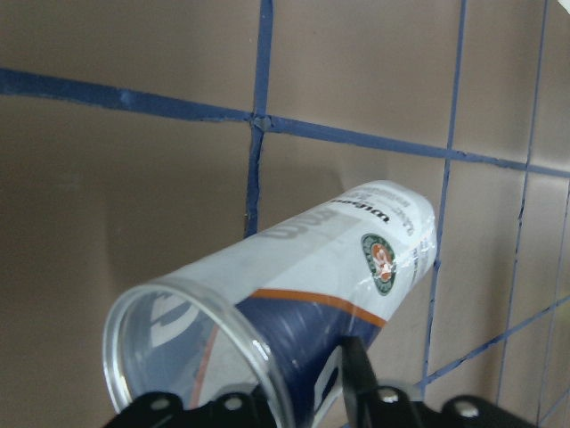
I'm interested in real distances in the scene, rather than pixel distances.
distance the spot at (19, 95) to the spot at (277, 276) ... 12 cm.
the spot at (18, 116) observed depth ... 16 cm.
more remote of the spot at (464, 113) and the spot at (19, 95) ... The spot at (464, 113).
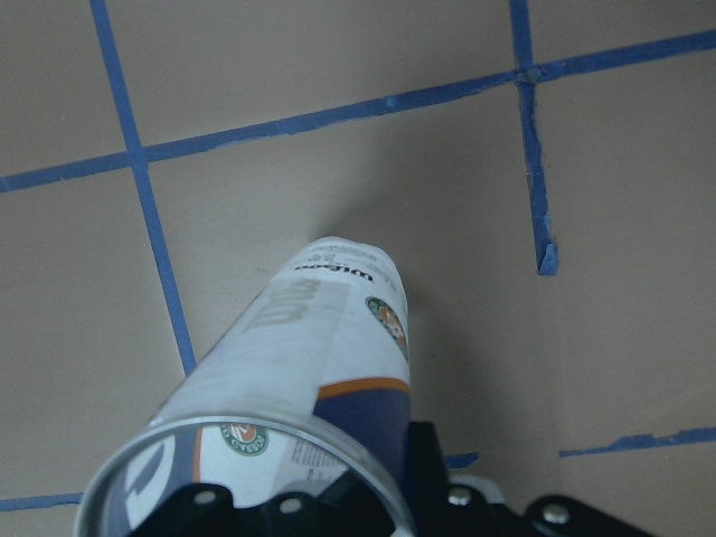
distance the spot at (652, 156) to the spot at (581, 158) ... 4 cm.
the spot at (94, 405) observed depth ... 38 cm.
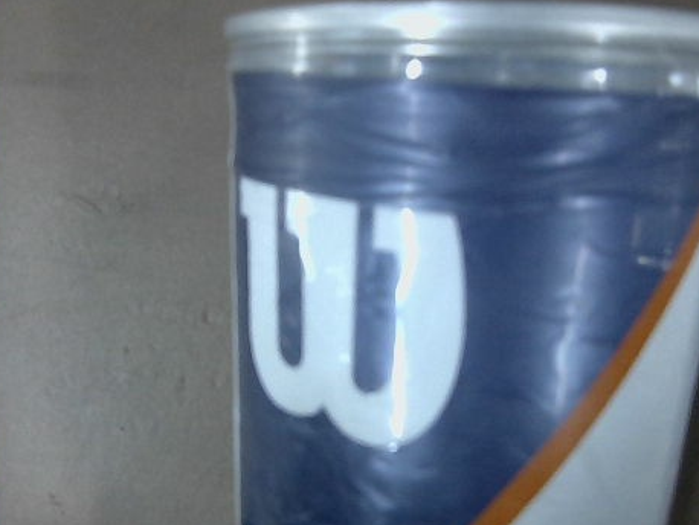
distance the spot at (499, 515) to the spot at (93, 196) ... 11 cm.
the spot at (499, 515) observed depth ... 13 cm.
